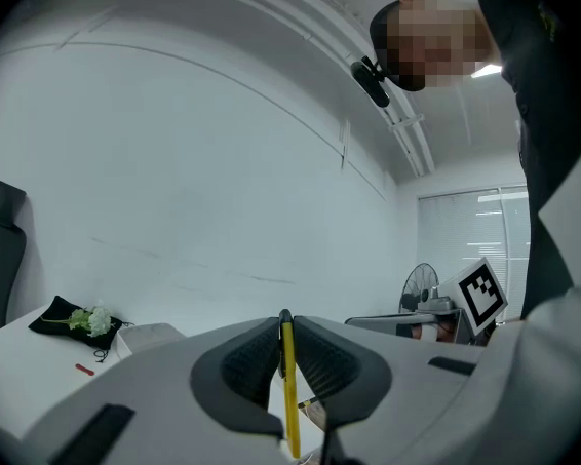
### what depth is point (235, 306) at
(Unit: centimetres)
67.0 cm.

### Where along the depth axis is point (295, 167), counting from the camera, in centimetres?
93.9 cm.

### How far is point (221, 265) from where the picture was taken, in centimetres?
65.3 cm.

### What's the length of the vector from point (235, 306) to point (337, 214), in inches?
35.9 in.

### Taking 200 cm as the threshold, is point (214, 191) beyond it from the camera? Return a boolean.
False

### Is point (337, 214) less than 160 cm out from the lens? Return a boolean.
True

